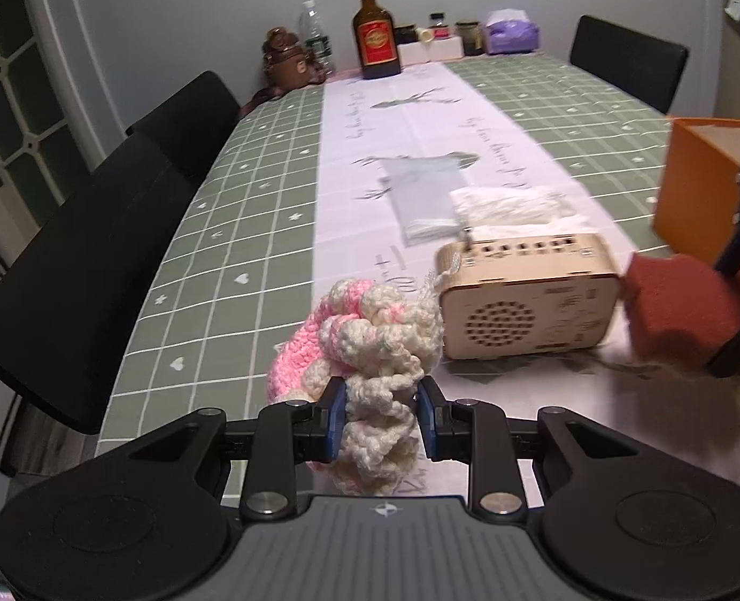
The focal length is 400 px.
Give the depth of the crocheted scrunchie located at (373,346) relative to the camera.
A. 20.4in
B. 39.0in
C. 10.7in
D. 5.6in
D. 5.6in

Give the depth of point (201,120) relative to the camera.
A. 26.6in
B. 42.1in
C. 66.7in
A. 26.6in

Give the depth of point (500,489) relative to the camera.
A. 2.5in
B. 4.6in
A. 2.5in

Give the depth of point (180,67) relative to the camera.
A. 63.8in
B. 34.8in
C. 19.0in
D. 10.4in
B. 34.8in

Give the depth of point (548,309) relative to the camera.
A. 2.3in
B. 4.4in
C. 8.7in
C. 8.7in

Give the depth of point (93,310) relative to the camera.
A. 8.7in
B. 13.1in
B. 13.1in

